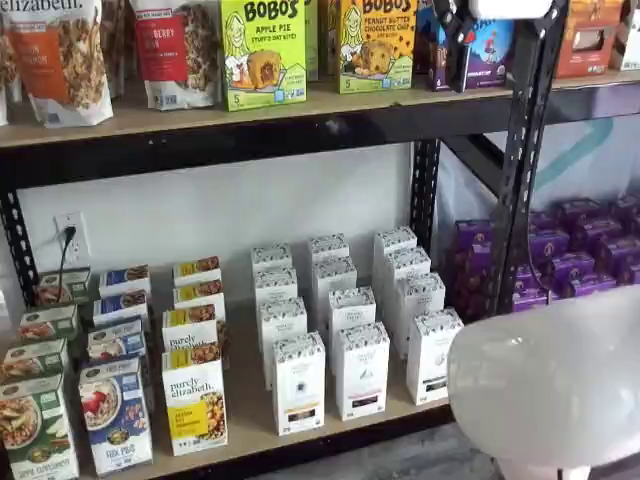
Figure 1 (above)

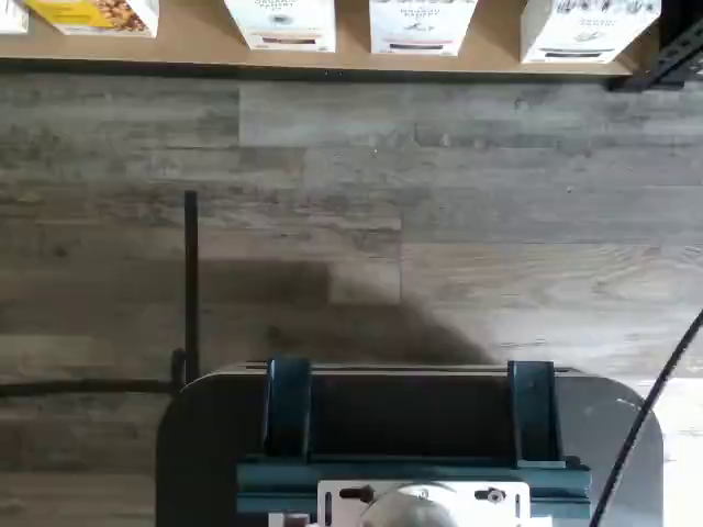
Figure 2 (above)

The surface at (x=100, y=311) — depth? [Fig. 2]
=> approximately 100.2 cm
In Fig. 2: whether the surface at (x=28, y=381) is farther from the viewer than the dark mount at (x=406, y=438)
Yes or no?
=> yes
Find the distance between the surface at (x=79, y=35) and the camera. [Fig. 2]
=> approximately 92.8 cm
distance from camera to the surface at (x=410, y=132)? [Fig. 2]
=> approximately 99.2 cm
